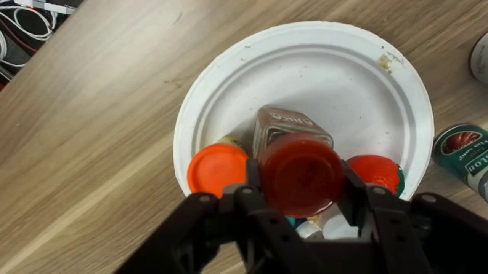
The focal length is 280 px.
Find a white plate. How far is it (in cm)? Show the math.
Location: (319, 69)
Opposite edges: (181, 106), (431, 111)
Size in pixels = sqrt((431 - 181)^2 + (111 - 106)^2) = 250 px
True size ≈ 19.9 cm
Depth = focal length * true size / size in pixels = 280 * 19.9 / 250 = 22.3 cm
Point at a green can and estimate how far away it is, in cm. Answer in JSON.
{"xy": [459, 151], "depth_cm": 22.3}
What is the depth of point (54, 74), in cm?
23.9
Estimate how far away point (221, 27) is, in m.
0.220
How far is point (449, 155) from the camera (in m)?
0.231
